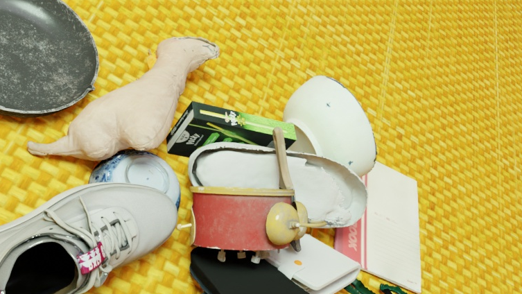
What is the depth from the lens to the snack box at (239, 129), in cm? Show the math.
Edge pixels: (167, 137), (295, 126)
Actual size parallel to the image plane ≈ 16.6 cm
Size in the image = √((295 − 167)² + (137 − 126)²) = 128 px
Focal length ≈ 640 px
Distance = focal length × actual size ÷ size in the image = 640 × 16.6 ÷ 128 = 83.0 cm
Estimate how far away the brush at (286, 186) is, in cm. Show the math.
Edge pixels: (277, 126), (297, 252)
Actual size parallel to the image plane ≈ 15.4 cm
Size in the image = √((297 − 277)² + (252 − 126)²) = 128 px
Distance = focal length × actual size ÷ size in the image = 640 × 15.4 ÷ 128 = 77.0 cm
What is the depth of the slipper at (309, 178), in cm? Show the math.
Edge pixels: (192, 154), (365, 209)
Actual size parallel to the image plane ≈ 23.4 cm
Size in the image = √((365 − 192)² + (209 − 154)²) = 182 px
Distance = focal length × actual size ÷ size in the image = 640 × 23.4 ÷ 182 = 82.3 cm
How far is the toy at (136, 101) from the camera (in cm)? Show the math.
Edge pixels: (44, 155), (200, 37)
Actual size parallel to the image plane ≈ 24.1 cm
Size in the image = √((200 − 44)² + (155 − 37)²) = 196 px
Distance = focal length × actual size ÷ size in the image = 640 × 24.1 ÷ 196 = 78.7 cm
